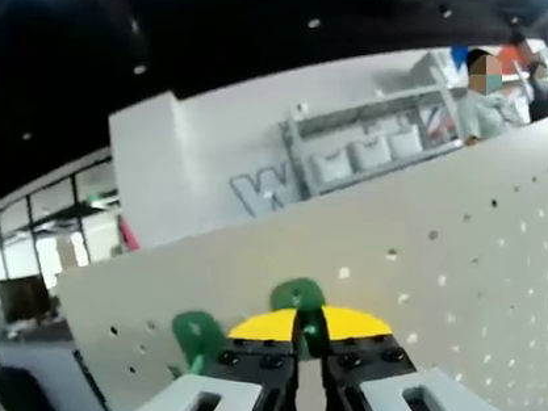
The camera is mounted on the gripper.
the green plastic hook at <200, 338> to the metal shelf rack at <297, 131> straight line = 2002mm
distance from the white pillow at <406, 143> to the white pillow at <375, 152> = 318mm
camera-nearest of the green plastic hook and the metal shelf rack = the green plastic hook
